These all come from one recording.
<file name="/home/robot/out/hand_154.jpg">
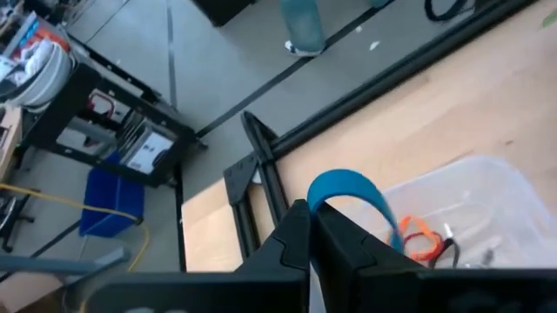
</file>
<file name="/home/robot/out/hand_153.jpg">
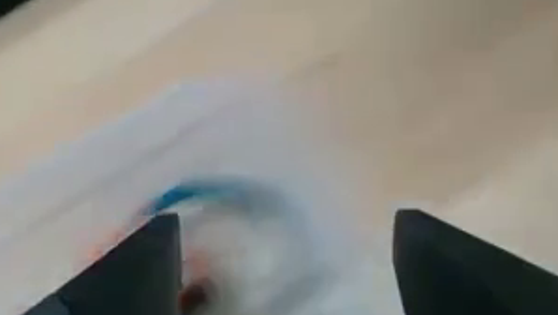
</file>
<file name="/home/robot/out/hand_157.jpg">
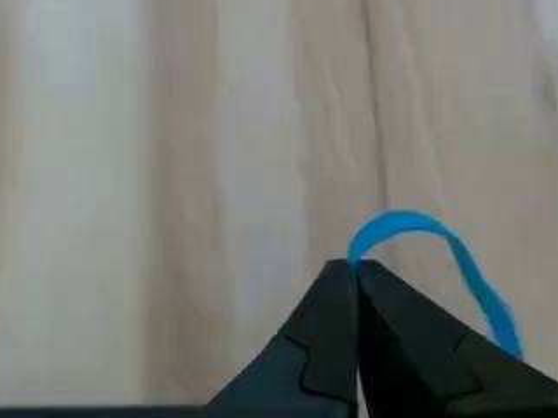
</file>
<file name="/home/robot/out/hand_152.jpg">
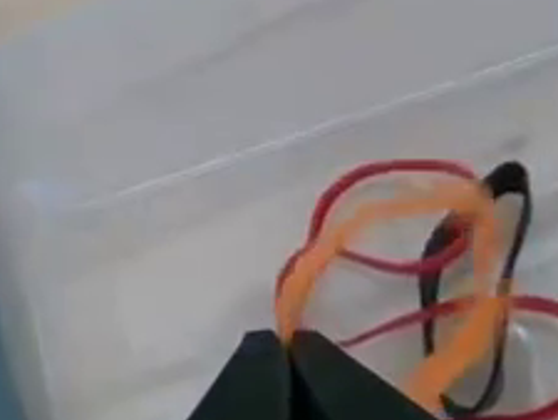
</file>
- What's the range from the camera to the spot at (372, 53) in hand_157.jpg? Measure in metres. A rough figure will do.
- Roughly 0.2 m.
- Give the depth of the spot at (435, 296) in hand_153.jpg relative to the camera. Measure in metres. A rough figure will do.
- Roughly 0.1 m.
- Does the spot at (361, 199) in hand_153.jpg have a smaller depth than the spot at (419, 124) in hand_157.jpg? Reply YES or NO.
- NO.
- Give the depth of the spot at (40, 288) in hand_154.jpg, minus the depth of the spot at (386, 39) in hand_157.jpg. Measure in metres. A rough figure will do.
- 1.6 m.
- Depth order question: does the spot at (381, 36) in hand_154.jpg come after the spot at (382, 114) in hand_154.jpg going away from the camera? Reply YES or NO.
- YES.
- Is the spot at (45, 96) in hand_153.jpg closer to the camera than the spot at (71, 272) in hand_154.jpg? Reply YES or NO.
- YES.
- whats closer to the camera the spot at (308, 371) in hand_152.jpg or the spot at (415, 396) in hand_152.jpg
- The spot at (308, 371) in hand_152.jpg.
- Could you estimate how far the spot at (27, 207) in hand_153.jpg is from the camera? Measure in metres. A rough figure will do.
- Roughly 0.3 m.
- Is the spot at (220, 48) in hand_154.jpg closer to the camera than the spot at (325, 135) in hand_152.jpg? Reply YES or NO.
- NO.
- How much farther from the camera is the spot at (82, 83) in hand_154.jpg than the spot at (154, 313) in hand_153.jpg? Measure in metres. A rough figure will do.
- 1.1 m.
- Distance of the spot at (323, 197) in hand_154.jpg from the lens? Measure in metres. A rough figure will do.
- Roughly 0.1 m.
